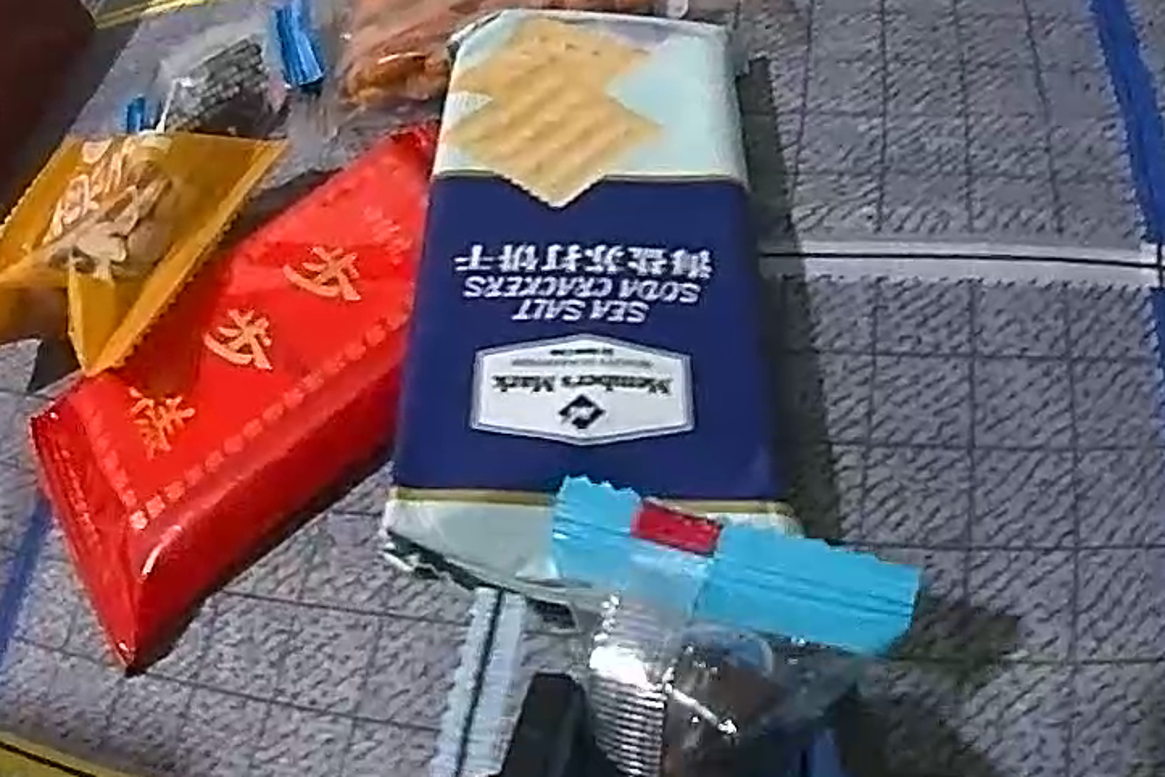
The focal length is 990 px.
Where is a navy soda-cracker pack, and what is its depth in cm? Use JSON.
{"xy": [587, 311], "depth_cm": 14.3}
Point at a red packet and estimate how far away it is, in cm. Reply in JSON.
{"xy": [174, 457], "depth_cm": 15.5}
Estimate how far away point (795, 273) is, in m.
0.170
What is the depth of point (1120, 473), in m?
0.142
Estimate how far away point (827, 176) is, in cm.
17.9
